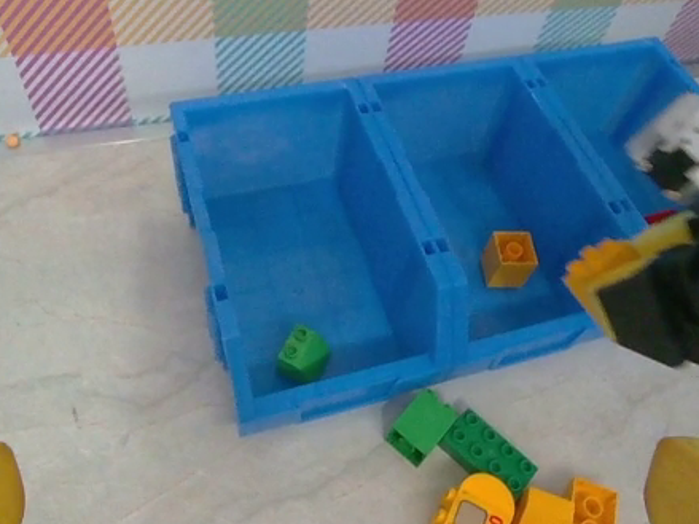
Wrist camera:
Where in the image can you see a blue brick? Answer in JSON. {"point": null}
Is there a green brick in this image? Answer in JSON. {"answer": true}
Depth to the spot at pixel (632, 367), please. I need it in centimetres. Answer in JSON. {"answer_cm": 52.8}
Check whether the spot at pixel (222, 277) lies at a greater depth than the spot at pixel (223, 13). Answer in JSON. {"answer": false}
